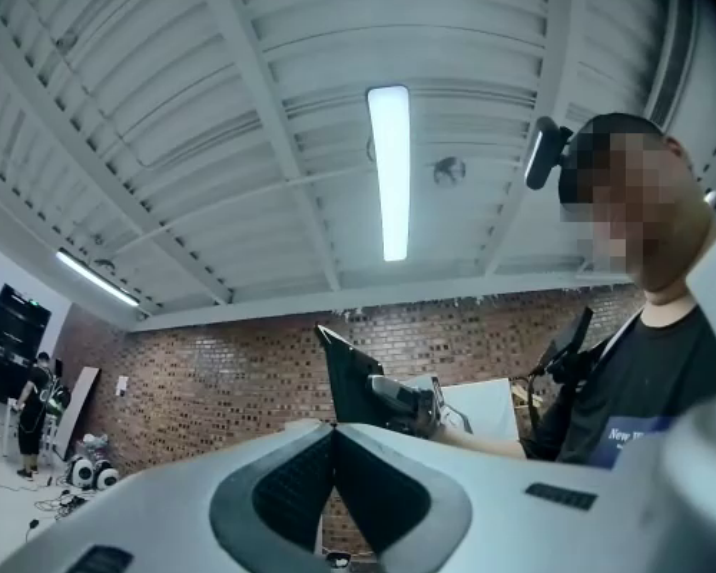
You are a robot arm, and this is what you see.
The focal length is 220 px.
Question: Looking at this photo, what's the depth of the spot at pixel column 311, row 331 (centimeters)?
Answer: 212.3

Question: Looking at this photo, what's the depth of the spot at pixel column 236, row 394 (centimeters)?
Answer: 180.9

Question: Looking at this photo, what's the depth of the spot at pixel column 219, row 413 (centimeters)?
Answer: 170.5

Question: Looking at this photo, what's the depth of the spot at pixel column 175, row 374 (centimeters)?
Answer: 197.1

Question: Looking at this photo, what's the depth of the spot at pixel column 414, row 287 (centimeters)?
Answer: 227.2

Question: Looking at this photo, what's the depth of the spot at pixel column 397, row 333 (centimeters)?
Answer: 201.9

